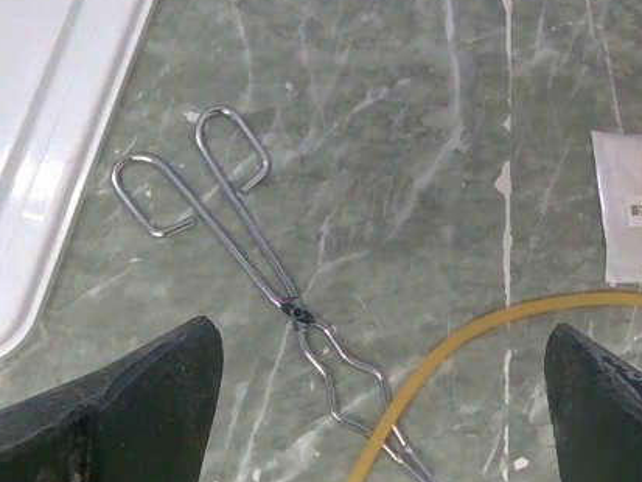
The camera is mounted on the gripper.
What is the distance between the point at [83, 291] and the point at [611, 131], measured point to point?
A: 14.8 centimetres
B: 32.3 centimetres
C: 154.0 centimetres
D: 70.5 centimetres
B

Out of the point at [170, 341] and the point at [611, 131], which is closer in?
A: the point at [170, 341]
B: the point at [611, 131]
A

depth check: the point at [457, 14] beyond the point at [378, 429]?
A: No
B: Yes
B

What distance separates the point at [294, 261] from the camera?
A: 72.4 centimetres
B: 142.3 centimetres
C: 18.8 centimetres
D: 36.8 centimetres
D

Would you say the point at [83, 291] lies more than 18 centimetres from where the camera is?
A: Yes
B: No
A

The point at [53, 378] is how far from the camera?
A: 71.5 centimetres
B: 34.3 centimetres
B

